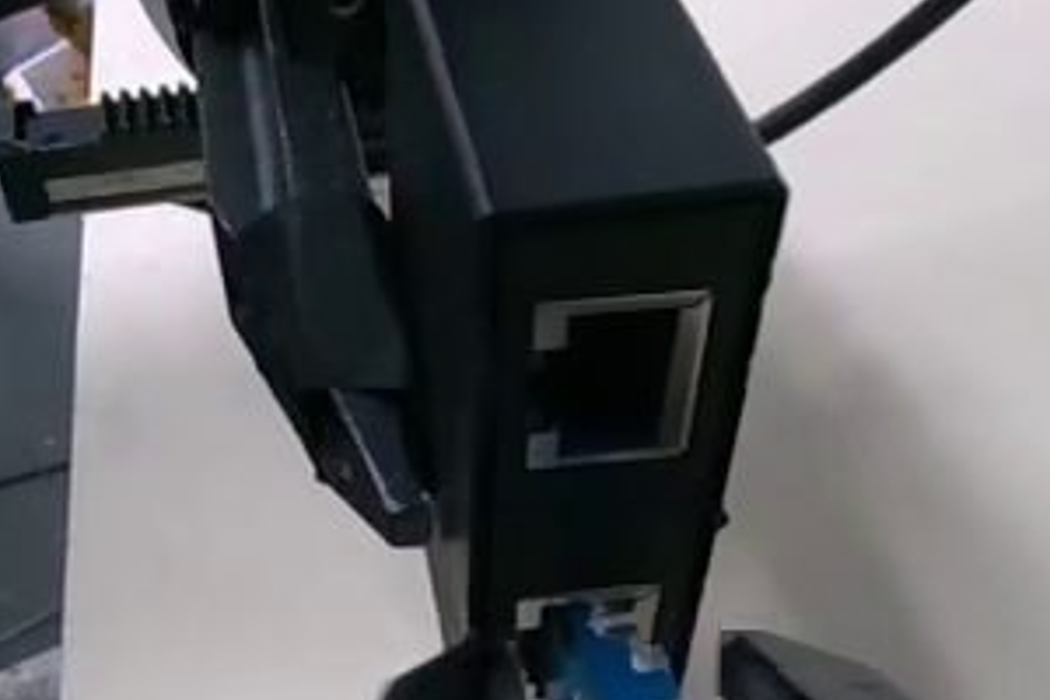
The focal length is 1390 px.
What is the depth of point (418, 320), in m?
0.116
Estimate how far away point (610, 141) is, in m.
0.095
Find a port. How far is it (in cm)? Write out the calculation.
Location: (617, 362)
Edges: (533, 379), (698, 379)
Size in the image = 698 - 533 = 165 px
Physical size ≈ 1.2 cm
Depth = focal length * physical size / size in the image = 1390 * 1.2 / 165 = 10.1 cm
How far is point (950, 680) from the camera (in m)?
0.224
